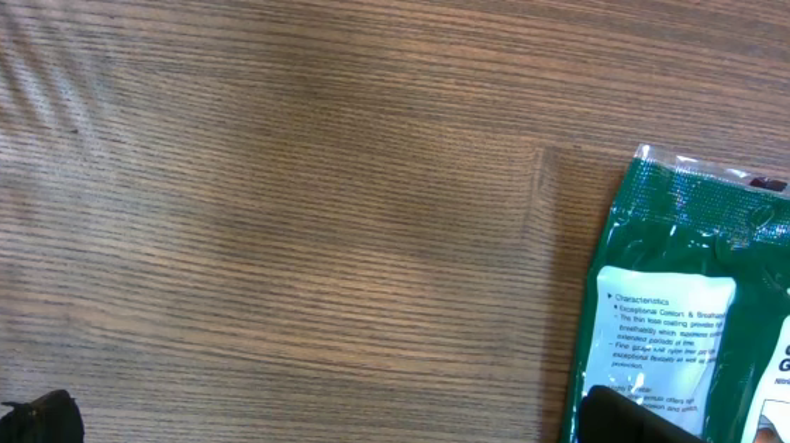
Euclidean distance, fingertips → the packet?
Close to 16.8cm.

